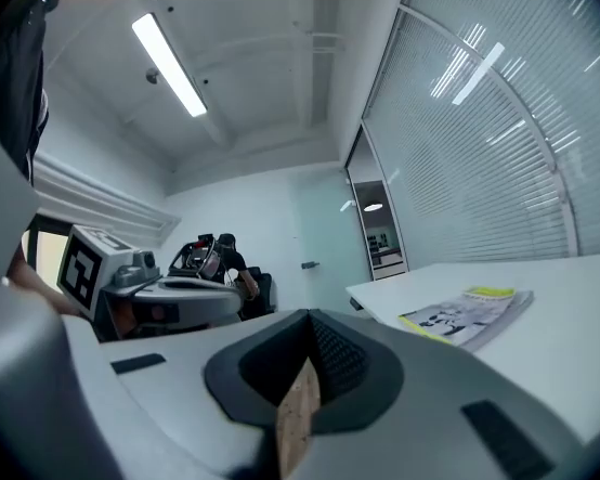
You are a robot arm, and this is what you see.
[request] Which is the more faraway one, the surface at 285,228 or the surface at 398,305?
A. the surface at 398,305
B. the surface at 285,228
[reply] B. the surface at 285,228
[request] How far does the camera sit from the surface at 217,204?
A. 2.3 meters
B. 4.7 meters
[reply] A. 2.3 meters
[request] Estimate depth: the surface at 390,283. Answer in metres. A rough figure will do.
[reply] 0.7 meters
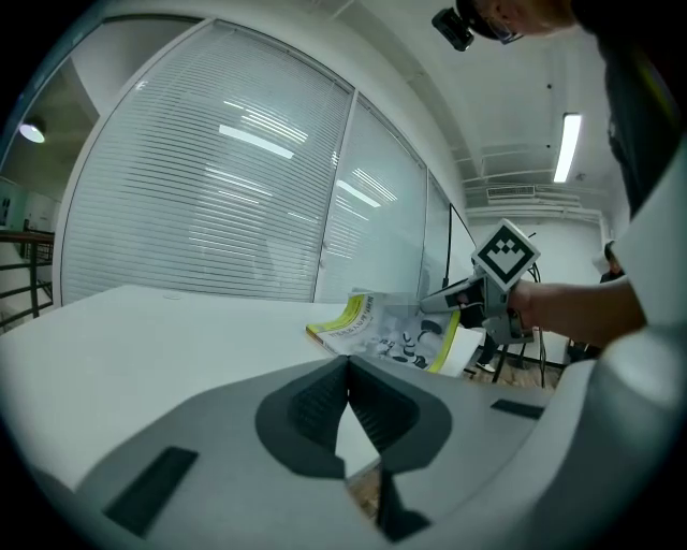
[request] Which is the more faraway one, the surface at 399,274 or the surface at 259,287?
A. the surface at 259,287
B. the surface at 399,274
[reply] B. the surface at 399,274
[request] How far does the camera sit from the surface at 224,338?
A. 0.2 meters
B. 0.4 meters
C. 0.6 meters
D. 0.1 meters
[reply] A. 0.2 meters
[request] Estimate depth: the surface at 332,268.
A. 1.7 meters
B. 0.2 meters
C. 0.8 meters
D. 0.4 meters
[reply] C. 0.8 meters
